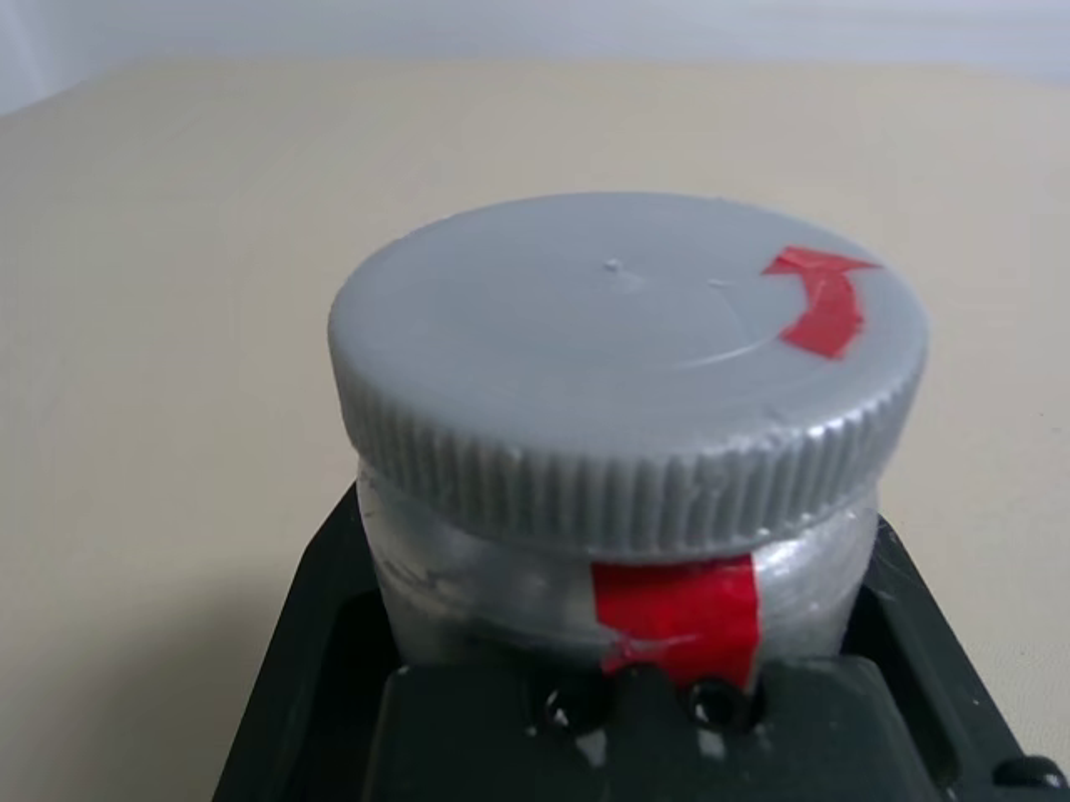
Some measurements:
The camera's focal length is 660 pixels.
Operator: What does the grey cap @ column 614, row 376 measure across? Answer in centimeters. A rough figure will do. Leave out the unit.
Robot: 5
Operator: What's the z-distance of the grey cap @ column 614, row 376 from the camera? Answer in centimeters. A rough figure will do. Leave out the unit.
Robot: 6
